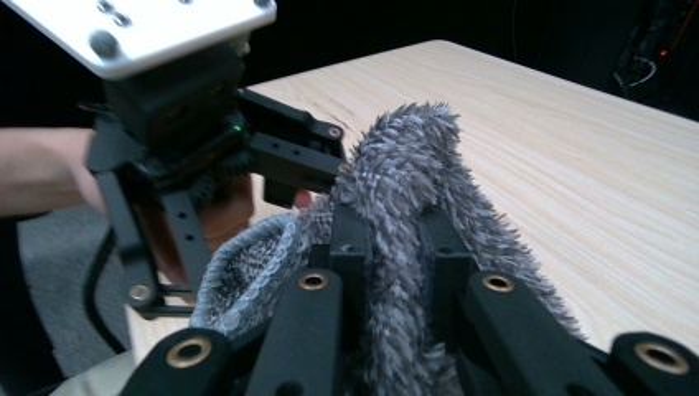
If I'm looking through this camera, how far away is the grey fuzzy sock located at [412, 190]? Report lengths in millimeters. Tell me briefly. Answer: Along the camera's viewing axis, the grey fuzzy sock located at [412, 190] is 89 millimeters out.
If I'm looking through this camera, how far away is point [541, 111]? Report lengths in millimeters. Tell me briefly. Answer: Along the camera's viewing axis, point [541, 111] is 451 millimeters out.
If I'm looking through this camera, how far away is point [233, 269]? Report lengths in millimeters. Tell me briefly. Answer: Along the camera's viewing axis, point [233, 269] is 95 millimeters out.
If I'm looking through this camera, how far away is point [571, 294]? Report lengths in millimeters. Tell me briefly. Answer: Along the camera's viewing axis, point [571, 294] is 243 millimeters out.
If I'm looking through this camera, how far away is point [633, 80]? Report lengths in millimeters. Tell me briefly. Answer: Along the camera's viewing axis, point [633, 80] is 1551 millimeters out.
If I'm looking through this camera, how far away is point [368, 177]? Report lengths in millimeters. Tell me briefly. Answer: Along the camera's viewing axis, point [368, 177] is 90 millimeters out.
